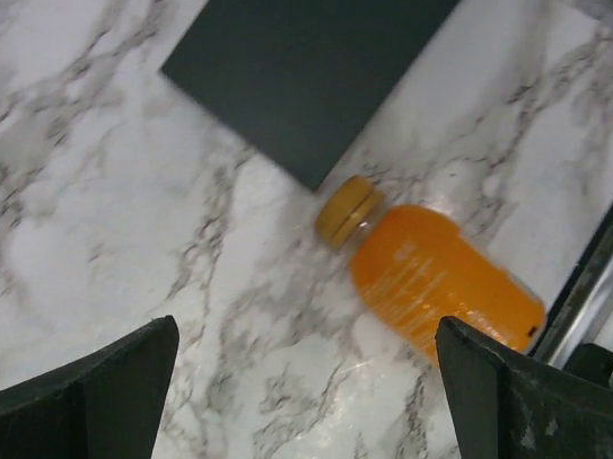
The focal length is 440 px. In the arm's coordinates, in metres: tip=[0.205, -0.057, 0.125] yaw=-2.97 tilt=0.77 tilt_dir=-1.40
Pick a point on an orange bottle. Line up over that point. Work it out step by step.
Orange bottle: at (418, 273)
Spot straight below the gripper: (316, 285)
Error right in the picture ~ 0.049 m
Error up in the picture ~ 0.012 m
Picture right, in the arm's axes = (cos(yaw), sin(yaw)) = (cos(-2.97), sin(-2.97)) = (-0.985, -0.171)
Picture up, in the arm's axes = (-sin(yaw), cos(yaw)) = (0.171, -0.985)
Move = error right * picture right + error up * picture up = 0.049 * (-0.985, -0.171) + 0.012 * (0.171, -0.985) = (-0.046, -0.020) m
Target = tip + move = (0.205, -0.057) + (-0.046, -0.020) = (0.159, -0.077) m
Distance to move = sqrt((-0.046)**2 + (-0.020)**2) = 0.050 m
Already lined up (within 0.02 m)? 0.050 >= 0.02, so no
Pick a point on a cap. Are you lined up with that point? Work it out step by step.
Cap: at (356, 197)
Spot straight below the gripper: (316, 285)
Error right in the picture ~ 0.022 m
Error up in the picture ~ 0.048 m
Picture right, in the arm's axes = (cos(yaw), sin(yaw)) = (cos(-2.97), sin(-2.97)) = (-0.985, -0.171)
Picture up, in the arm's axes = (-sin(yaw), cos(yaw)) = (0.171, -0.985)
Move = error right * picture right + error up * picture up = 0.022 * (-0.985, -0.171) + 0.048 * (0.171, -0.985) = (-0.013, -0.051) m
Target = tip + move = (0.205, -0.057) + (-0.013, -0.051) = (0.192, -0.108) m
Distance to move = sqrt((-0.013)**2 + (-0.051)**2) = 0.053 m
Lined up (within 0.02 m)? 0.053 >= 0.02, so no
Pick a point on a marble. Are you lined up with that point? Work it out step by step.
Marble: at (114, 211)
Spot straight below the gripper: (316, 285)
Error right in the picture ~ -0.116 m
Error up in the picture ~ 0.045 m
Picture right, in the arm's axes = (cos(yaw), sin(yaw)) = (cos(-2.97), sin(-2.97)) = (-0.985, -0.171)
Picture up, in the arm's axes = (-sin(yaw), cos(yaw)) = (0.171, -0.985)
Move = error right * picture right + error up * picture up = -0.116 * (-0.985, -0.171) + 0.045 * (0.171, -0.985) = (0.122, -0.024) m
Target = tip + move = (0.205, -0.057) + (0.122, -0.024) = (0.327, -0.081) m
Distance to move = sqrt(0.122**2 + (-0.024)**2) = 0.124 m
Lined up (within 0.02 m)? 0.124 >= 0.02, so no
